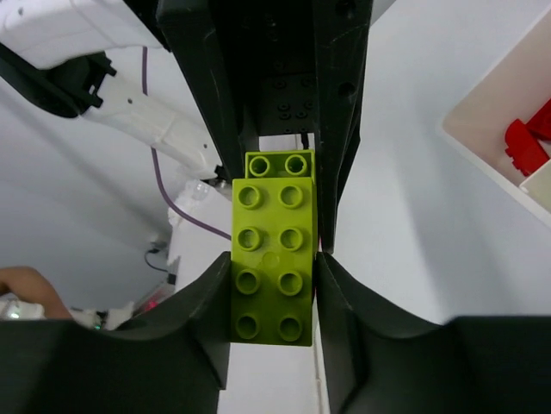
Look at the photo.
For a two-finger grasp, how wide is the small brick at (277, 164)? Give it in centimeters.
It's about 3.3 cm across.
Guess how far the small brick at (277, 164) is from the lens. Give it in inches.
That's 5.8 in.
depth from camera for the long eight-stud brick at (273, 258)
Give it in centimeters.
Estimated at 12.9 cm.
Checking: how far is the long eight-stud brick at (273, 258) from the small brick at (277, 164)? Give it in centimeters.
The distance is about 4.2 cm.
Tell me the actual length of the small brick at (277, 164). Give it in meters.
Best guess, 0.077 m.
